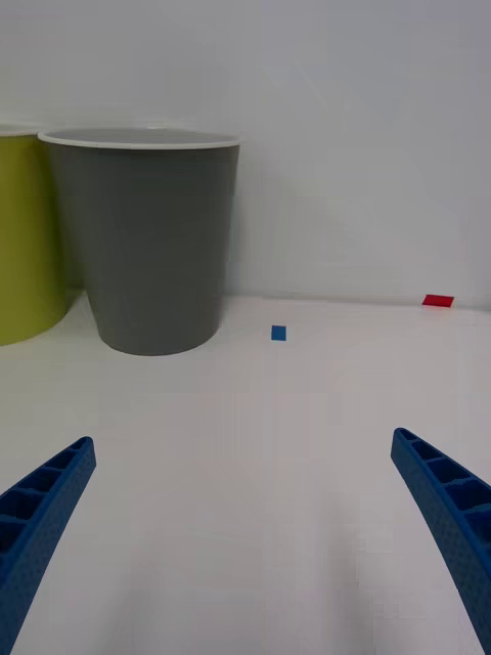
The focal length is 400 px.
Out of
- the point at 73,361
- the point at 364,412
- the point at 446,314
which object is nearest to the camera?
the point at 364,412

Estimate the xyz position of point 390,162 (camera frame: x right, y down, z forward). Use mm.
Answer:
(192, -217, 515)

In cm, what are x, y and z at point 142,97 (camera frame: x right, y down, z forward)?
(-12.1, -28.6, 48.9)

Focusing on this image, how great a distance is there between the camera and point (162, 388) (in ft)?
1.383

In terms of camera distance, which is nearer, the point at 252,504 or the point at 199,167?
the point at 252,504

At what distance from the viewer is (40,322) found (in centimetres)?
50.0

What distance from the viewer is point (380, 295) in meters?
0.615

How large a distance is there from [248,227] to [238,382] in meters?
0.242

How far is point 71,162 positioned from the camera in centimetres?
35.1

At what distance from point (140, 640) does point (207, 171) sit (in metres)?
0.357

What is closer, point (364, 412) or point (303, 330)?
point (364, 412)

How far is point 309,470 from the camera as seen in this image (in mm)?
336

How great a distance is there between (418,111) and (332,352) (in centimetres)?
31.2

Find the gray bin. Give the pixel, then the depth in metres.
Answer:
[153,242], 0.391 metres

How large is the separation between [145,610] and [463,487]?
21.4 centimetres

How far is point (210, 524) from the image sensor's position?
0.289m

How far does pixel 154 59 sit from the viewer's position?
1.538ft

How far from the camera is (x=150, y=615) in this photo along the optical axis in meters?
0.237
